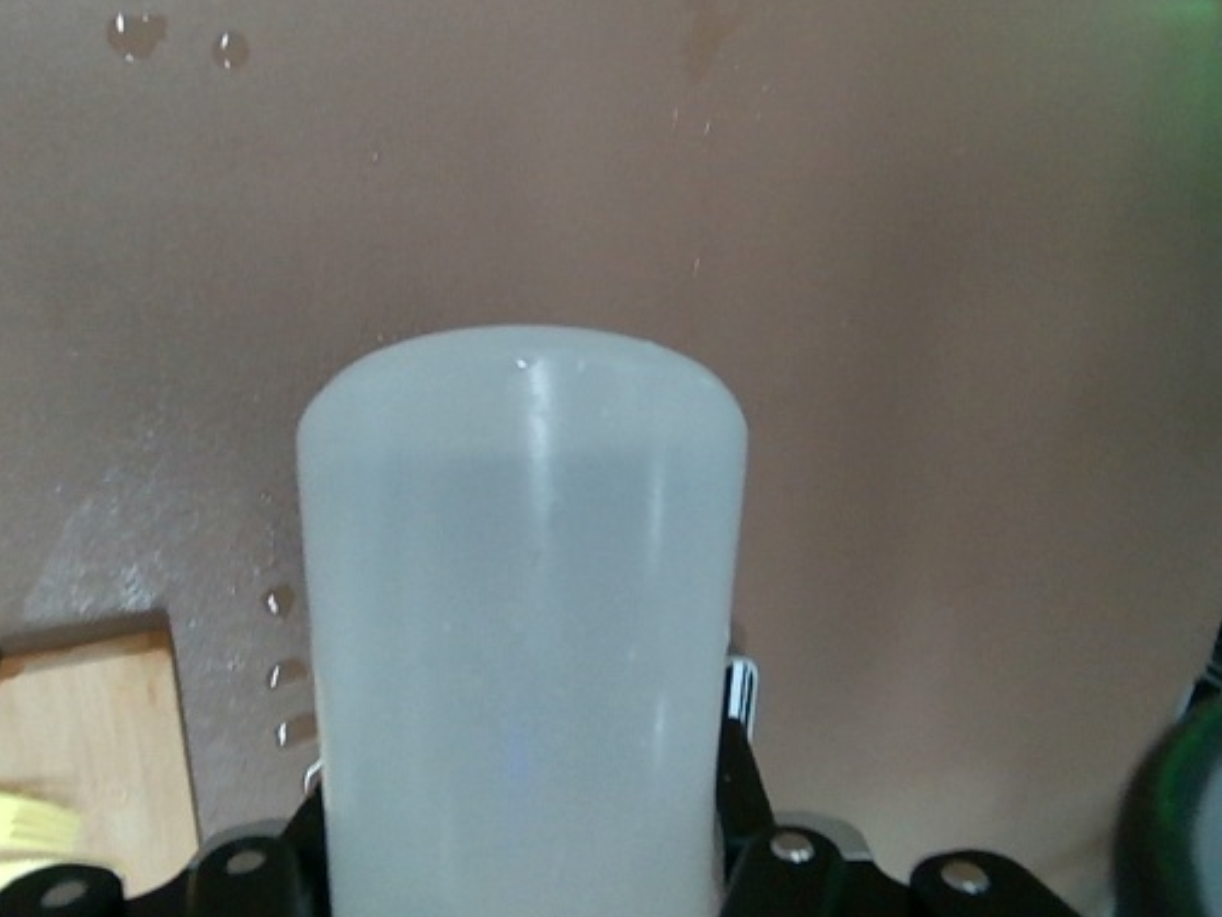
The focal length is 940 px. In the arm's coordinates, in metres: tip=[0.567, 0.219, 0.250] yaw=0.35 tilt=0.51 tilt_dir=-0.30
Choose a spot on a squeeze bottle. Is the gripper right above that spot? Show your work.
Squeeze bottle: at (521, 656)
Spot straight below the gripper: (313, 331)
Offset right in the image ≈ -0.013 m (measured in the arm's xy plane; from this camera angle, the point appears right of the landing spot)
Offset up in the image ≈ 0.046 m (measured in the arm's xy plane; from this camera angle, the point appears below the landing spot)
Image right, in the arm's axes = (cos(yaw), sin(yaw)) = (cos(0.35), sin(0.35)) = (0.939, 0.343)
Image up, in the arm's axes = (-sin(yaw), cos(yaw)) = (-0.343, 0.939)
Move = offset right · image right + offset up · image up = -0.013 · (0.939, 0.343) + 0.046 · (-0.343, 0.939) = (-0.028, 0.039) m
New position = tip + move = (0.567, 0.219) + (-0.028, 0.039) = (0.539, 0.258) m
Length of the move = √((-0.028)² + 0.039²) = 0.048 m
Lined up (within 0.02 m)? 0.048 ≥ 0.02, so no
